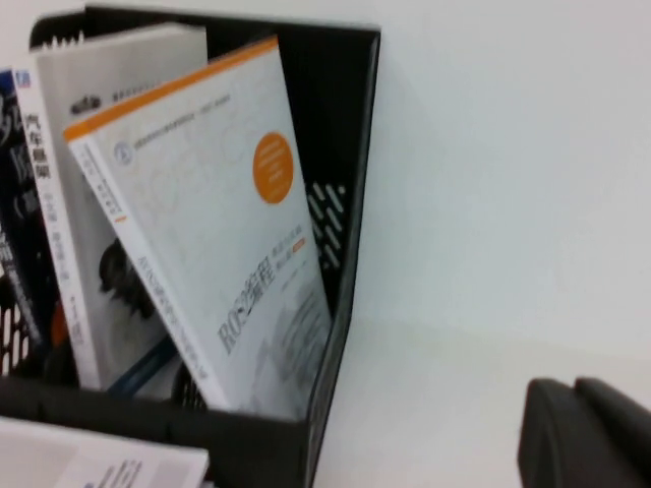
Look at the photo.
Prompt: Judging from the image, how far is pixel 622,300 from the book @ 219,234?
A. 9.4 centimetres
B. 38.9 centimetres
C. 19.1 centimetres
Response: B

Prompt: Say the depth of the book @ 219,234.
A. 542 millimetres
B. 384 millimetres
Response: B

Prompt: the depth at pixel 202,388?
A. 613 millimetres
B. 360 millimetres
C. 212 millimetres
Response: B

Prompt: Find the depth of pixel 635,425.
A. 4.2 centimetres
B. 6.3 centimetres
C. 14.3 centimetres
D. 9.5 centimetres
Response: D

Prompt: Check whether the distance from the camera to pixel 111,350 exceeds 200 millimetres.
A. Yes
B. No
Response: A

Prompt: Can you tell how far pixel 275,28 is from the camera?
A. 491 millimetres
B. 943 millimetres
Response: A

